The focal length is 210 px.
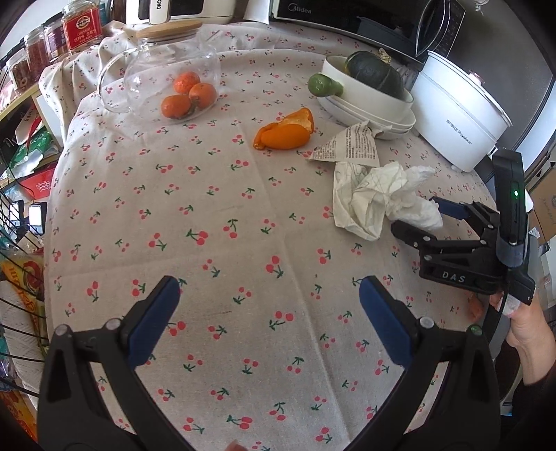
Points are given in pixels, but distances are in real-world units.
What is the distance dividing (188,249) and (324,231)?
0.116 m

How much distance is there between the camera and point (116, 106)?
24.1cm

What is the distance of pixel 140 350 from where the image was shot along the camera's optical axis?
0.197 ft

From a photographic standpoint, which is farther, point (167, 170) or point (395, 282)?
point (167, 170)

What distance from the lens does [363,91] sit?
212 mm

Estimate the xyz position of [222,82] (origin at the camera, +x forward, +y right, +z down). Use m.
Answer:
(0.293, -0.076, -0.223)

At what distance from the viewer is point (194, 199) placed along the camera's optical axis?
18.1cm

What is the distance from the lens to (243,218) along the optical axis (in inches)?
7.04

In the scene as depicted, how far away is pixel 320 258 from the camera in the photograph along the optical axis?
17.1cm

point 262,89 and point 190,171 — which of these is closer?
point 190,171

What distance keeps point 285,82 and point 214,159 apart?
229mm

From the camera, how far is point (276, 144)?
0.217 m

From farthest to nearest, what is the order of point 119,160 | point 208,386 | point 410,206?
point 119,160 > point 410,206 > point 208,386

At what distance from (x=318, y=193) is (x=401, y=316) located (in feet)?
0.500

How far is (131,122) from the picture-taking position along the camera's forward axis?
0.738ft

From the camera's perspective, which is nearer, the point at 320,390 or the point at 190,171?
the point at 320,390

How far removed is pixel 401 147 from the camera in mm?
279

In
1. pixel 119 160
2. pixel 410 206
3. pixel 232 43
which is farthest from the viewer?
pixel 232 43

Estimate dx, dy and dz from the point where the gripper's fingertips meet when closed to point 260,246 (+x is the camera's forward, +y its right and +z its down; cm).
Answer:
(3.8, -0.7, -1.2)

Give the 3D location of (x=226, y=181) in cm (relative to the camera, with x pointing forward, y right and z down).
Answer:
(19.7, -4.0, -3.5)

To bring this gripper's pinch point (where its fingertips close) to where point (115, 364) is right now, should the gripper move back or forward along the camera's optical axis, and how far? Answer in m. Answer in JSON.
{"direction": "back", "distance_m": 0.089}

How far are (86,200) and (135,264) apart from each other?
10.0cm

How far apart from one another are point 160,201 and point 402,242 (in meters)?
0.242

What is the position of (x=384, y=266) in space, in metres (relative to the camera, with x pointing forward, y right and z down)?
(0.175, 0.108, 0.045)

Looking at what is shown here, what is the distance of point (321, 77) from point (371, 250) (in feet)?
0.647

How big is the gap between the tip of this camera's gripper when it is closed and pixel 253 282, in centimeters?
2.8

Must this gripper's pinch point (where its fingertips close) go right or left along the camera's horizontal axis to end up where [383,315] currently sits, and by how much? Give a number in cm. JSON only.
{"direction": "right", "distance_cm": 5.1}
